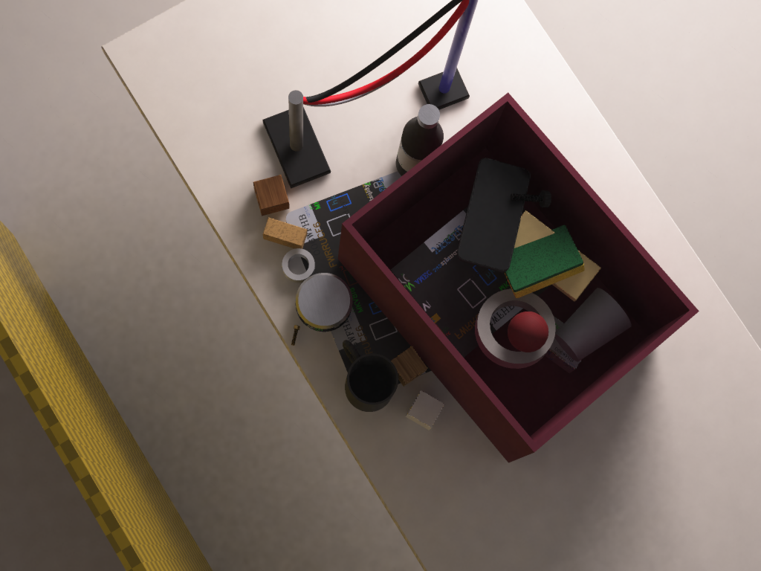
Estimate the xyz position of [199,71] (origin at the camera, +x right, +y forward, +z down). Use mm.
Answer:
(-282, 2018, -334)

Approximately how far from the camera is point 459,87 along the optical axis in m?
2.022

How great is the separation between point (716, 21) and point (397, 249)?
3.831 feet

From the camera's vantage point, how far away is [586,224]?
1.872m

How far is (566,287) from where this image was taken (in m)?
1.819

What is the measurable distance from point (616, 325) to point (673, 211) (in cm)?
88.1

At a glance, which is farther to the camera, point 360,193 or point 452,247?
point 360,193

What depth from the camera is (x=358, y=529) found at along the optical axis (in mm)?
2514

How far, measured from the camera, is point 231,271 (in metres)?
2.599

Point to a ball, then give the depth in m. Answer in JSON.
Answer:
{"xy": [528, 331], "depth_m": 1.768}

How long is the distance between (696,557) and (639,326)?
353 millimetres

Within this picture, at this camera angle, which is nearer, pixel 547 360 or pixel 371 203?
pixel 371 203

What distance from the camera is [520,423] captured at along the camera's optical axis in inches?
76.16

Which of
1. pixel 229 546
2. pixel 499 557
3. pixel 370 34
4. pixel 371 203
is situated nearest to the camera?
pixel 371 203

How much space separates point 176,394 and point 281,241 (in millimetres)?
706

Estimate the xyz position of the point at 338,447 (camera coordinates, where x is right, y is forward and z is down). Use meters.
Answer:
(-0.082, 2.543, 0.317)

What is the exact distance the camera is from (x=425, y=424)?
189.4 centimetres

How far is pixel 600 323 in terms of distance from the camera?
1861mm
